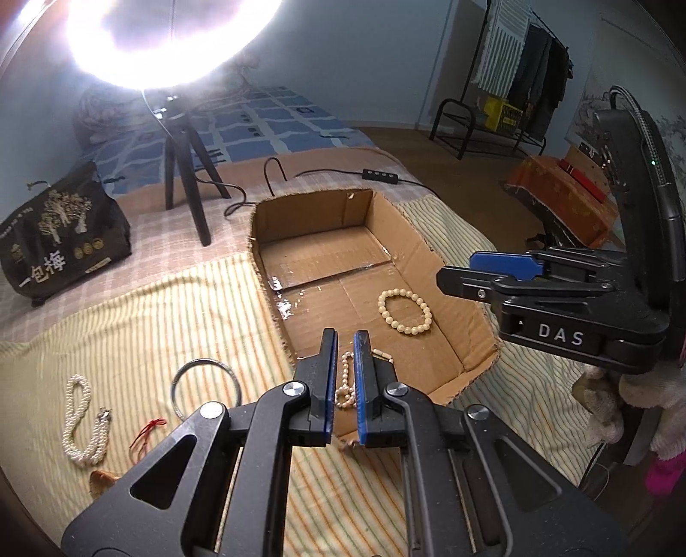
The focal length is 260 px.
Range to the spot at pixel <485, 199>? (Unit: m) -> About 1.274 m
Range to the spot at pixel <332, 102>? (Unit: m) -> About 1.518 m
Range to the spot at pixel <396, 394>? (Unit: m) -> About 0.076 m
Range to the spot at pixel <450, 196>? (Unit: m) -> About 1.218 m
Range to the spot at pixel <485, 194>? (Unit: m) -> About 1.311 m
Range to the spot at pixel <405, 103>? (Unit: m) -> About 1.724 m
